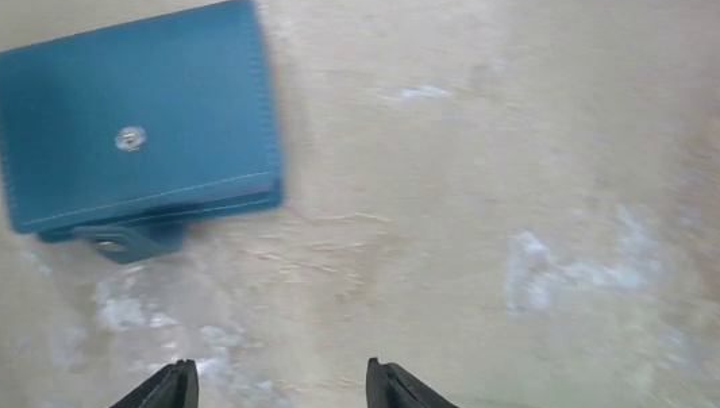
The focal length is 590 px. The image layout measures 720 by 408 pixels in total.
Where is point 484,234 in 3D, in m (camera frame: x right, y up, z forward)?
(0.047, -0.012, 0.234)

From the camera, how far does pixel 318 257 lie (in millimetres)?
232

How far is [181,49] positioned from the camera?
0.21 metres

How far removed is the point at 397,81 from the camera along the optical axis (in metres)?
0.23

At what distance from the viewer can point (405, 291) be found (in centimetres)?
23.2

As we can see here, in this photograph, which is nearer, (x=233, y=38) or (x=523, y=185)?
(x=233, y=38)

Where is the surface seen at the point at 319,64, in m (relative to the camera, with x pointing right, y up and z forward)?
(-0.017, 0.055, 0.235)

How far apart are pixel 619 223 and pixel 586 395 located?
67 millimetres

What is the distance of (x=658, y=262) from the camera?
234 millimetres

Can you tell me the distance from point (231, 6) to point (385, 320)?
0.433 feet

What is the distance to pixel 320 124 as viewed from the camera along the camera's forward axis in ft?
0.77

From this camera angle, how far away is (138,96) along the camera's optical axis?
207 millimetres

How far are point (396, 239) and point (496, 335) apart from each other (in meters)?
0.05

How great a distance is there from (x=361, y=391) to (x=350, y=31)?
0.14 meters

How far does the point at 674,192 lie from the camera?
236 mm

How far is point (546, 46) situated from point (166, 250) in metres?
0.17

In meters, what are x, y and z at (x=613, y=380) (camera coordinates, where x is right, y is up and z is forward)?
(0.097, -0.068, 0.232)

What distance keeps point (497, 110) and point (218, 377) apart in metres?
0.15

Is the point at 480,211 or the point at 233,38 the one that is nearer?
the point at 233,38

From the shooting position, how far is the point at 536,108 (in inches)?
9.29

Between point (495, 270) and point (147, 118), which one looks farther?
point (495, 270)
